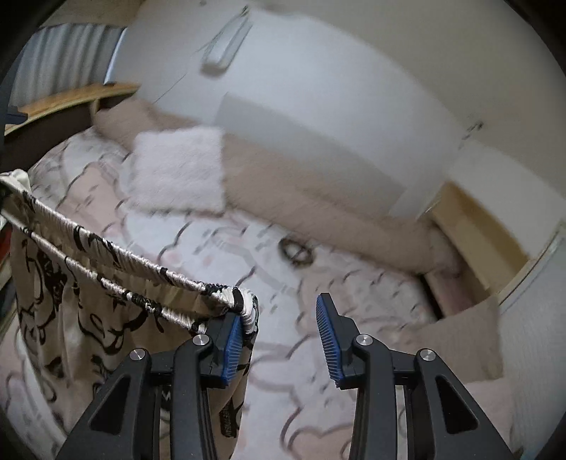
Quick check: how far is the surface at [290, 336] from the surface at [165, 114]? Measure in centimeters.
~115.9 centimeters
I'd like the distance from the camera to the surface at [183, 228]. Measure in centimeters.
~70.8 centimeters
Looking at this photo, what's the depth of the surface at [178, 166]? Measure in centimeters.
~69.7 centimeters
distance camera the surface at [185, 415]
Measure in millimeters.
~41 millimeters
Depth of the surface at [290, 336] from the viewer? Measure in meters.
~0.586 meters
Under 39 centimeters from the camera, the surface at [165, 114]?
no
